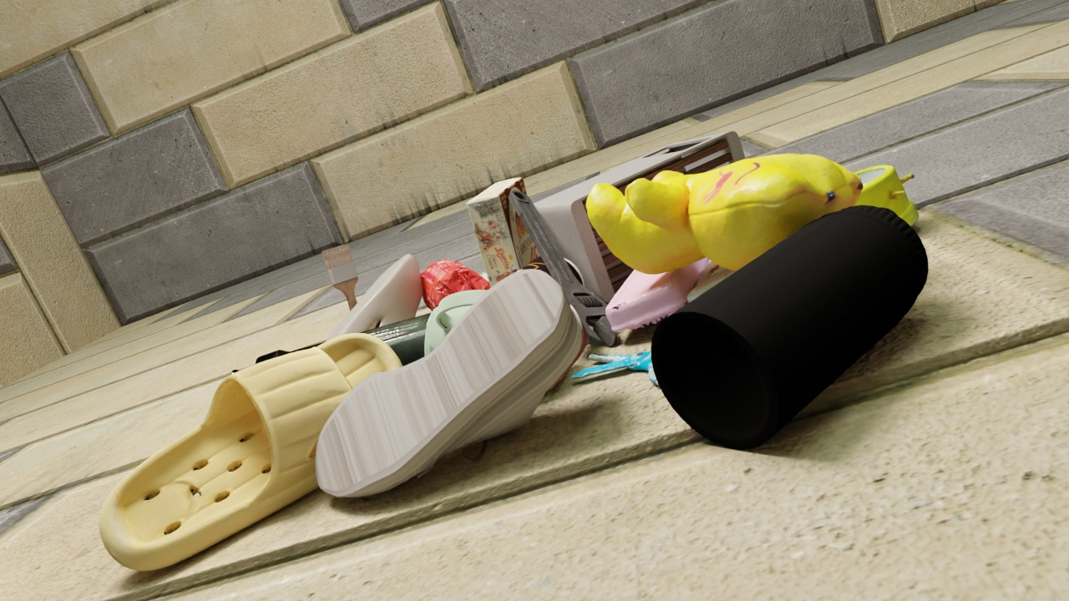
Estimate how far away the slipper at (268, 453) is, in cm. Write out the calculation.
Edge pixels: (132, 569), (369, 334)
Actual size across the view ≈ 26.0 cm
Apparent size = √((369 - 132)² + (569 - 334)²) = 334 px
Focal length ≈ 770 px
Depth = focal length · actual size / apparent size = 770 · 26.0 / 334 = 59.9 cm
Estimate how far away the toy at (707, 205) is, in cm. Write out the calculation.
Edge pixels: (592, 228), (862, 186)
Actual size across the view ≈ 21.3 cm
Apparent size = √((862 - 592)² + (228 - 186)²) = 273 px
Depth = focal length · actual size / apparent size = 770 · 21.3 / 273 = 60.1 cm
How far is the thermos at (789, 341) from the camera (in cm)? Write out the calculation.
Edge pixels: (678, 415), (899, 216)
Actual size across the view ≈ 18.5 cm
Apparent size = √((899 - 678)² + (415 - 216)²) = 297 px
Depth = focal length · actual size / apparent size = 770 · 18.5 / 297 = 48.0 cm
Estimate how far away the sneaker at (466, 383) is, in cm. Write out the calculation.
Edge pixels: (321, 490), (574, 309)
Actual size across the view ≈ 23.0 cm
Apparent size = √((574 - 321)² + (490 - 309)²) = 311 px
Depth = focal length · actual size / apparent size = 770 · 23.0 / 311 = 56.9 cm
